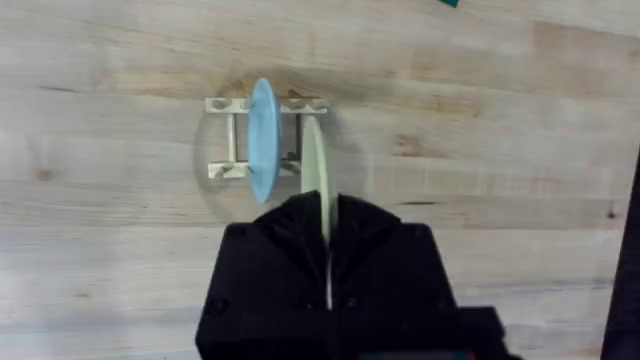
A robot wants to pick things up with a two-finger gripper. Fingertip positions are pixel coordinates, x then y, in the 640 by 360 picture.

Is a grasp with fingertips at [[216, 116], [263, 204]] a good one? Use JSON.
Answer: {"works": false, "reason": "slips"}

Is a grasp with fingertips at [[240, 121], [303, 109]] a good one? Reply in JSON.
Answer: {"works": true}

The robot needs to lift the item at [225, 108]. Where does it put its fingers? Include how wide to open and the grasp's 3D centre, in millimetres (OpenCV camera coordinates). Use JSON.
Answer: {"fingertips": [[200, 134], [301, 149]], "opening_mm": 87, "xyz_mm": [-62, -28, 316]}

